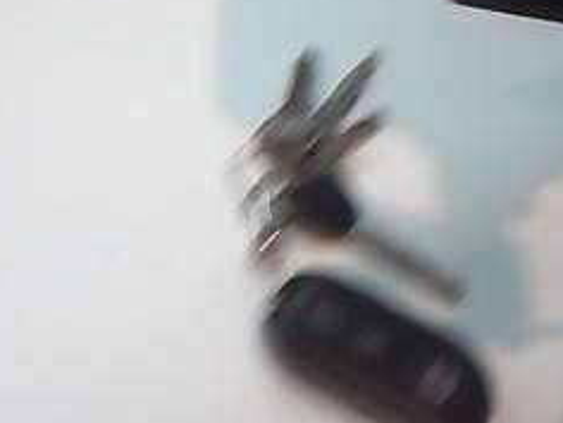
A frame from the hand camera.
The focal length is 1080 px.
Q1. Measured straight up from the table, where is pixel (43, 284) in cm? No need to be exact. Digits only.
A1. 0

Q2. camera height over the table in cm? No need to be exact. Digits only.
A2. 29

